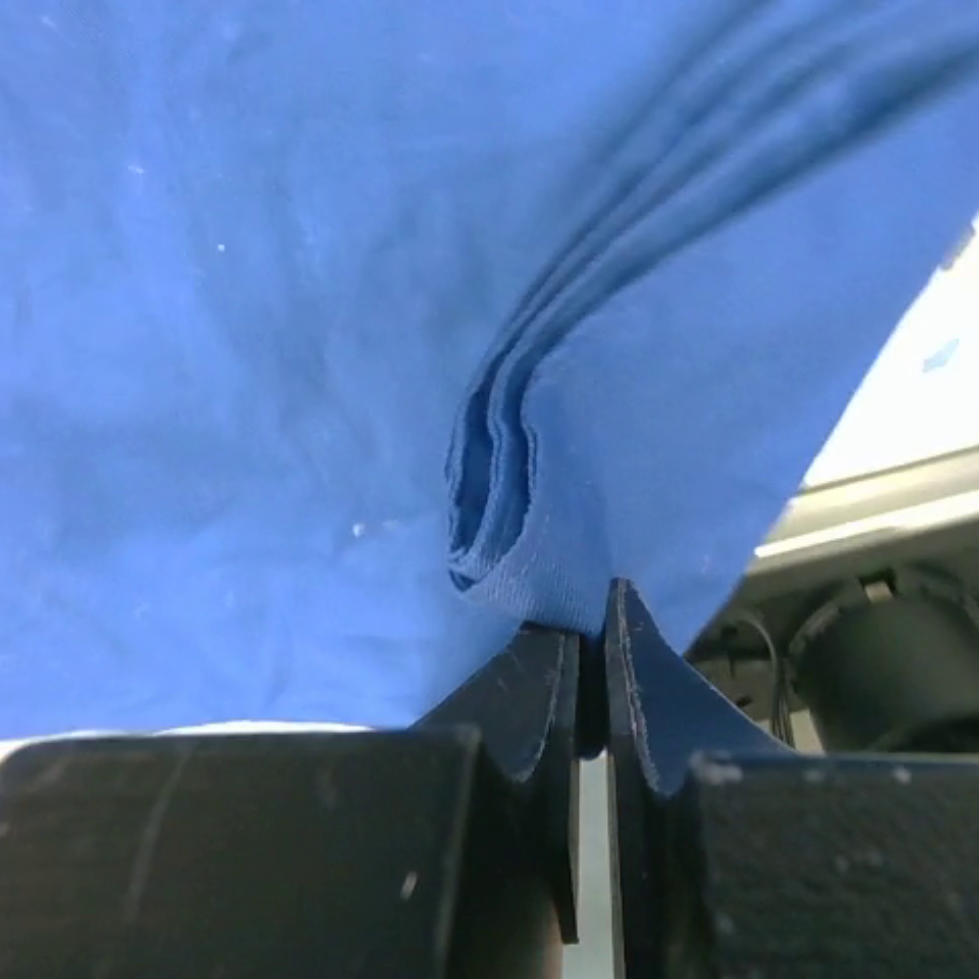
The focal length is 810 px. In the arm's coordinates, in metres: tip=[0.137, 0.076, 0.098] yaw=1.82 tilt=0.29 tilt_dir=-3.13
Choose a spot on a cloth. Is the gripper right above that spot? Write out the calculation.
Cloth: pixel (270, 253)
Where the gripper would land: (577, 423)
Gap right in the image ≈ -0.072 m
Gap up in the image ≈ 0.040 m
Image right, in the arm's axes = (cos(yaw), sin(yaw)) = (cos(1.82), sin(1.82)) = (-0.247, 0.969)
Image up, in the arm's axes = (-sin(yaw), cos(yaw)) = (-0.969, -0.247)
Move = gap right × image right + gap up × image up = -0.072 × (-0.247, 0.969) + 0.040 × (-0.969, -0.247) = (-0.021, -0.080) m
Target = tip + move = (0.137, 0.076) + (-0.021, -0.080) = (0.116, -0.004) m
Length of the move = √((-0.021)² + (-0.080)²) = 0.083 m
Lined up (within 0.02 m)? 0.083 ≥ 0.02, so no
